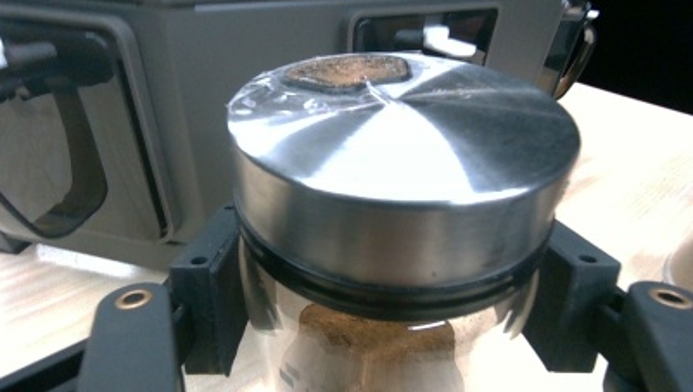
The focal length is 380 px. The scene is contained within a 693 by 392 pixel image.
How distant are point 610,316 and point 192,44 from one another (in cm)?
11.7

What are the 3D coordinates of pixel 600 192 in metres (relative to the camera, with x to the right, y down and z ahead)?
(0.175, -0.002, 0.259)

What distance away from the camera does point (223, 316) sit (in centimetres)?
7.2

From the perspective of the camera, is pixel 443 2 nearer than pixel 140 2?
No

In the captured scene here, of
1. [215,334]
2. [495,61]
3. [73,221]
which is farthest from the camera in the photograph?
[495,61]

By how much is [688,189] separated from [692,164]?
2.04 inches

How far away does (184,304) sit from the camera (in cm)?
6.8

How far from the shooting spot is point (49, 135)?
117mm

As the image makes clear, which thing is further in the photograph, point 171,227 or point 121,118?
point 171,227

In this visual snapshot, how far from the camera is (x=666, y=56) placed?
0.636 m

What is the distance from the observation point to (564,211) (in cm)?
23.6

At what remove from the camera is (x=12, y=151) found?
0.107 metres

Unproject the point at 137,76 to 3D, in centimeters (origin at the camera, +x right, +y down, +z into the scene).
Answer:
(-6.0, -3.4, 10.5)

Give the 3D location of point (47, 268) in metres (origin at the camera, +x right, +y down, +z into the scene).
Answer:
(-0.138, 0.034, 0.170)

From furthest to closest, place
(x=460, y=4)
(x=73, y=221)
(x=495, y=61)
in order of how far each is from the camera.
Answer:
(x=495, y=61) > (x=460, y=4) > (x=73, y=221)

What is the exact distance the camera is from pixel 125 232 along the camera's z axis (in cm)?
14.4

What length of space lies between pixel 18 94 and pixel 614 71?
2.817 ft

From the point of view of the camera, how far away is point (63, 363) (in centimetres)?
5.7

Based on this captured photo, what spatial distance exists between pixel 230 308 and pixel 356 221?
0.139 ft

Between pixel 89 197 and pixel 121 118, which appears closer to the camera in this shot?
pixel 121 118

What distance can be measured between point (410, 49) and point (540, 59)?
111 mm

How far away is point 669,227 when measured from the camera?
23.0cm

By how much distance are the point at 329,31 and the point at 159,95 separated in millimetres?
59
